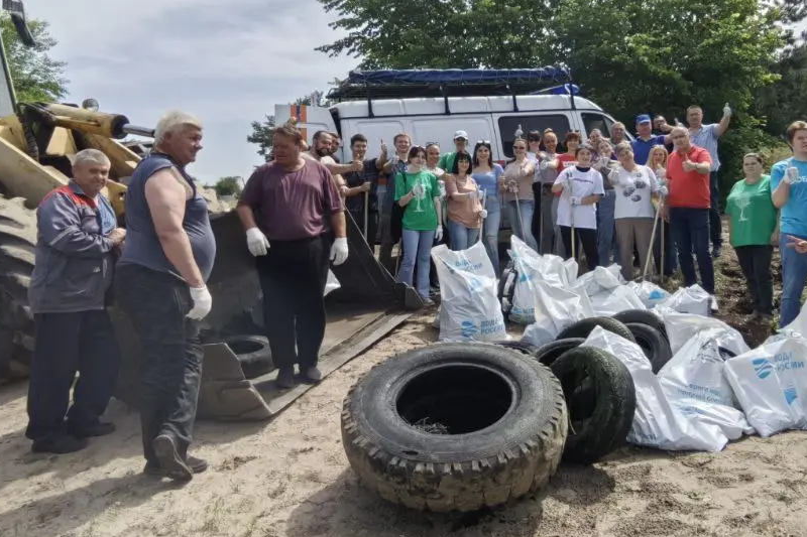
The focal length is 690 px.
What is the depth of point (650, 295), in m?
5.879
